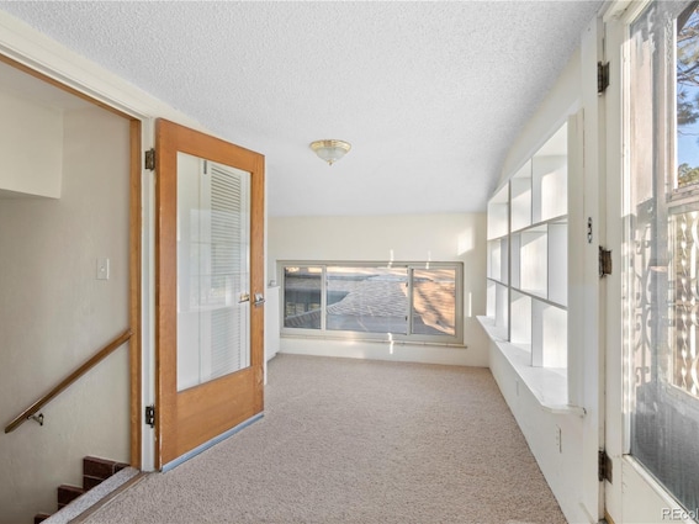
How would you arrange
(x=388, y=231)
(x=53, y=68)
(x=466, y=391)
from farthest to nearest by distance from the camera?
(x=388, y=231), (x=466, y=391), (x=53, y=68)

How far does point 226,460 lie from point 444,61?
2418mm

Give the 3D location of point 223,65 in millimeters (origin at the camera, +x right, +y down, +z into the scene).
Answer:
(-601, -937, 1735)

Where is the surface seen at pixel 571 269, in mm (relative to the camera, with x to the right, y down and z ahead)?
(937, 31, 1546)

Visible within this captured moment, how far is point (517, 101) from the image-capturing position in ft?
6.65

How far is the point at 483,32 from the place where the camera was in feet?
4.75

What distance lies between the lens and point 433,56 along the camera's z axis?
1.60 m

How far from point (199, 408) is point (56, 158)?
1.77m

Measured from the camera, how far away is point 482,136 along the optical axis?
253cm

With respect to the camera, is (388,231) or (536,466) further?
(388,231)

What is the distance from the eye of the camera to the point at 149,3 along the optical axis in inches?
52.3

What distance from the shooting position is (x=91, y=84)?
1703 mm

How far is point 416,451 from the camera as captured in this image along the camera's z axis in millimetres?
2254

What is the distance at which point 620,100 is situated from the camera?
1266 millimetres

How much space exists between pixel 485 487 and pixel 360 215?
3.10 metres

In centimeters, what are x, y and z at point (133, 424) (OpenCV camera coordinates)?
(-122, 92, 205)

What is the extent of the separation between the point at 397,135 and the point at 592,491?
2159 millimetres

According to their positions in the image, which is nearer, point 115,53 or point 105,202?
point 115,53

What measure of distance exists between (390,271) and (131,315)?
9.84 feet

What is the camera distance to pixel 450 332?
4.29 metres

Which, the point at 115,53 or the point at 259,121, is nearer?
the point at 115,53

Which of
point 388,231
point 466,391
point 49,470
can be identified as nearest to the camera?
point 49,470

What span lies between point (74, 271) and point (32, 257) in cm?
37
